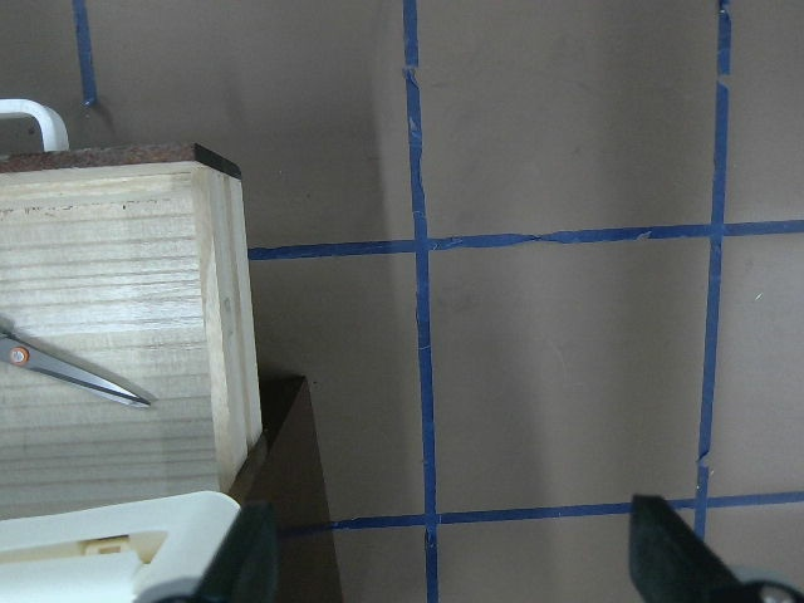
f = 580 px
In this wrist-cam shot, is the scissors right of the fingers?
no

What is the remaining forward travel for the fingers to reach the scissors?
around 0.187 m

